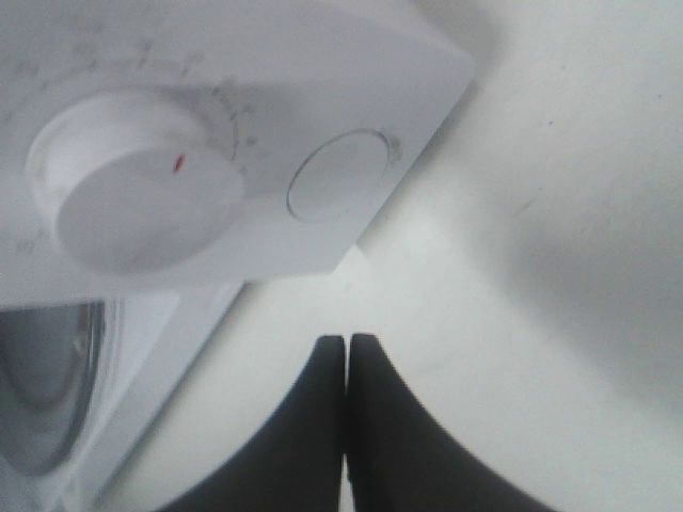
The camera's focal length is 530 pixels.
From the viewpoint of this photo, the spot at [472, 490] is 0.064 meters away.
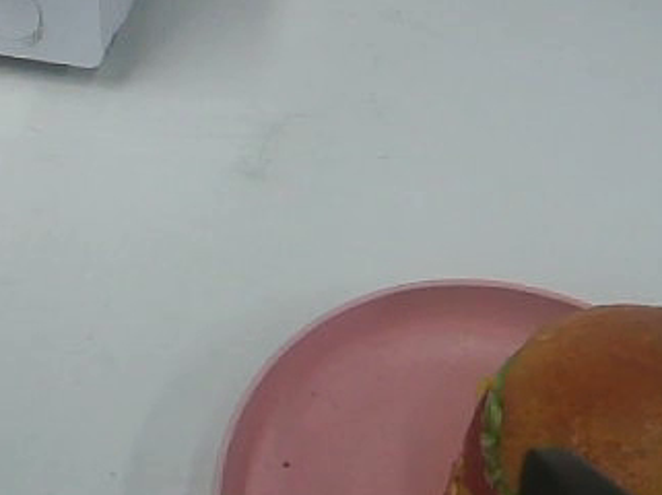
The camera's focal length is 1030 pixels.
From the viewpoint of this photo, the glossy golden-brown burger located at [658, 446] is 0.311 meters away.
